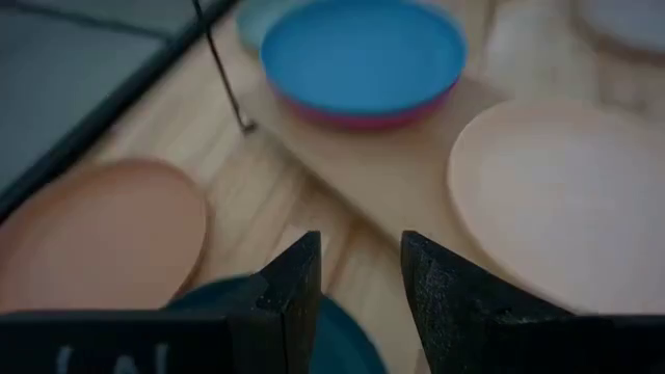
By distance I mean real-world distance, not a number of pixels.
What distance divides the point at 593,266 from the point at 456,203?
3.74 inches

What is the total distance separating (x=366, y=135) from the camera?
30.4cm

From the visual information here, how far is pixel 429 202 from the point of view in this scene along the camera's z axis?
0.261 m

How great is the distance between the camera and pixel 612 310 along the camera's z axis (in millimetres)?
201

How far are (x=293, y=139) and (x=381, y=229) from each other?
114mm

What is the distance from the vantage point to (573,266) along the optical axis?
0.219 metres

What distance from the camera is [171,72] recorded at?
0.441 meters

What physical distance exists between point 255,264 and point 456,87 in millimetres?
259

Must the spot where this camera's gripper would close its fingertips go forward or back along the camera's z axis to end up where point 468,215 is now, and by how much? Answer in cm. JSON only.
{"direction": "forward", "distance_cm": 13.1}

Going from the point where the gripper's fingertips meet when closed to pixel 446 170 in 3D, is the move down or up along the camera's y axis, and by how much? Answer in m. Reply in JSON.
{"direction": "up", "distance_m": 0.035}

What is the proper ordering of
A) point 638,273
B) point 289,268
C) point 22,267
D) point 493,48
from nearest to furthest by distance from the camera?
point 289,268 < point 638,273 < point 22,267 < point 493,48

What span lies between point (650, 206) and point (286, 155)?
0.308m

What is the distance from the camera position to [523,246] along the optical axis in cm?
22.7

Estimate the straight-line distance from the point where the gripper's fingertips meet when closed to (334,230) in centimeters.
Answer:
19.0

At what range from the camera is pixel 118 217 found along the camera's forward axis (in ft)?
1.010

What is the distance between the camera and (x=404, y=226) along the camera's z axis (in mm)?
250

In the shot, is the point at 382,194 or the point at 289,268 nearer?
the point at 289,268

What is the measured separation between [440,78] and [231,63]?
0.282 m

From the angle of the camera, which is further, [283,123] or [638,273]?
[283,123]

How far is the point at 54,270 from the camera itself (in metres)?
0.278

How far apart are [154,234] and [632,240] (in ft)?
1.223

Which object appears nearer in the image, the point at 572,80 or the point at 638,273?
the point at 638,273

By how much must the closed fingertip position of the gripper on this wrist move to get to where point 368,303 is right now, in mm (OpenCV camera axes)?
(16, 69, 150)

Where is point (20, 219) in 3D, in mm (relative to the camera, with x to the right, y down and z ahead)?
(-291, 27, 307)

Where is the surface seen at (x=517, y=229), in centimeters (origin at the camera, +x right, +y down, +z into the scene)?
(13.0, 2.7, 23.7)

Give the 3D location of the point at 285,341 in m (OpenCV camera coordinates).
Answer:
(-0.009, 0.028, 0.061)

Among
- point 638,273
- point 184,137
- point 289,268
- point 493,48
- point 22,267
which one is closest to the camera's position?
point 289,268
